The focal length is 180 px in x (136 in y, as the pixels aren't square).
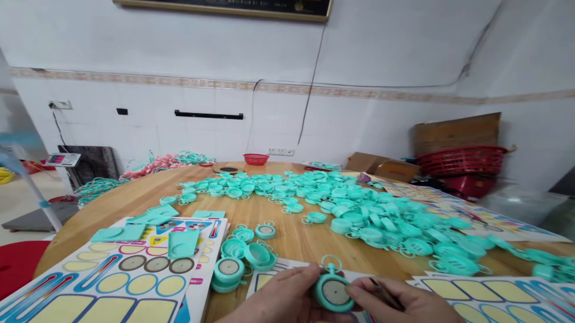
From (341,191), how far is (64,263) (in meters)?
0.710

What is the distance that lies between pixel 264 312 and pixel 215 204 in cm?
43.0

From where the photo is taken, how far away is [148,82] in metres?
1.359

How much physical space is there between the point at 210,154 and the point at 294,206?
4.152ft

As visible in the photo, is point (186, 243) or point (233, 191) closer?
point (186, 243)

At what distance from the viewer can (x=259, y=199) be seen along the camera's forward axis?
59.9cm

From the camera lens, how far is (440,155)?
5.933 feet

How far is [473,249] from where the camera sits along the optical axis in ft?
1.491

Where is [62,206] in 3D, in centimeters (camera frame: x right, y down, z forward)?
(-202.3, 51.9, 124.0)

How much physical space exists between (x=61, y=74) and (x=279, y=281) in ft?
6.910

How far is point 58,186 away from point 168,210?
2.122m

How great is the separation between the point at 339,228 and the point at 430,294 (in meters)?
0.284

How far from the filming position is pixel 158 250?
10.09 inches

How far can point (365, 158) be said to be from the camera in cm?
173.3

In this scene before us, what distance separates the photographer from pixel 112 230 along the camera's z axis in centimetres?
27.7

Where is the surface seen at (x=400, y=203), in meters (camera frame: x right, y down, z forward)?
(0.343, 0.180, 0.626)

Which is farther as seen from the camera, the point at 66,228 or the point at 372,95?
the point at 372,95

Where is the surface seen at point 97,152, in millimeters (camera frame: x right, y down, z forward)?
(-1652, -122, 1359)

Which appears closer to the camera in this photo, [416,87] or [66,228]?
[66,228]

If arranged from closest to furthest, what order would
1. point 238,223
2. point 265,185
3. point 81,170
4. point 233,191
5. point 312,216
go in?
point 238,223 → point 312,216 → point 233,191 → point 265,185 → point 81,170

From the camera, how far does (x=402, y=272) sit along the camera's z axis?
0.351 metres

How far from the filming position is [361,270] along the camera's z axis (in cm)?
33.9

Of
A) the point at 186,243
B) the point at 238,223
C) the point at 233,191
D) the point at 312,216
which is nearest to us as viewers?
the point at 186,243
